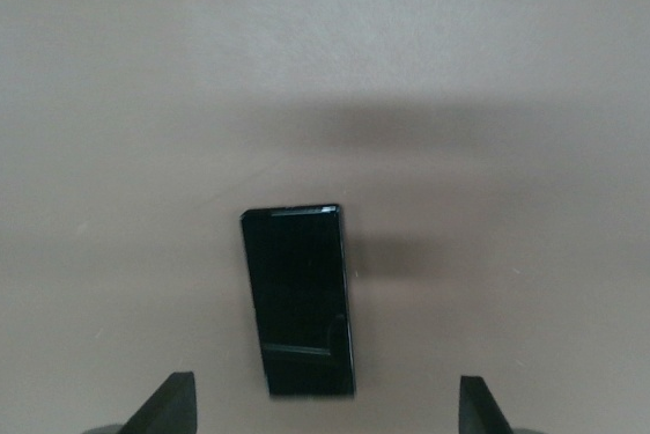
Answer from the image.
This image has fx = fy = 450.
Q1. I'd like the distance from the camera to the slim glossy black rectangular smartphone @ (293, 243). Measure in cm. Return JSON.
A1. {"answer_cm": 31.6}

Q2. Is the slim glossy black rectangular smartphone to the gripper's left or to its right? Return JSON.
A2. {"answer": "left"}

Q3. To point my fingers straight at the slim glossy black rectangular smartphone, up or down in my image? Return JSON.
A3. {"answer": "up"}

